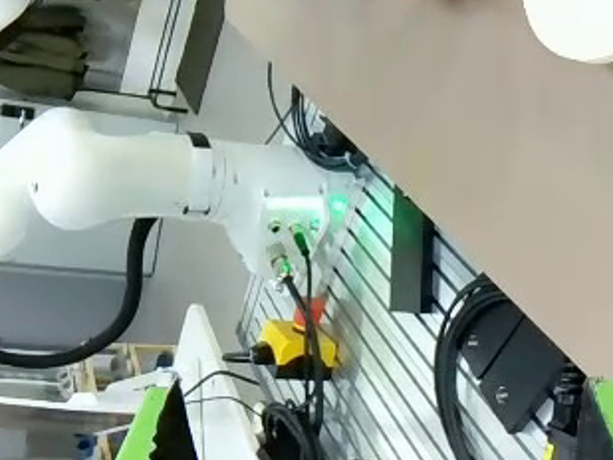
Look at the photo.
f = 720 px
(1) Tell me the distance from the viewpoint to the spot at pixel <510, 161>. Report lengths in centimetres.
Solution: Approximately 44.8cm.
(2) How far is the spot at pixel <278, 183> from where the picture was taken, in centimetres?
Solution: Approximately 93.5cm.
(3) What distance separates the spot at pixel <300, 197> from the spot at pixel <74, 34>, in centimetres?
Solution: Approximately 323.3cm.
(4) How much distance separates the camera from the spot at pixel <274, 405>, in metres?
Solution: Approximately 0.939m.
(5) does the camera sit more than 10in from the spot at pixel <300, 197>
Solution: Yes.
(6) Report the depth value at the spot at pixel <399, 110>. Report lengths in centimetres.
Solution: Approximately 57.1cm.
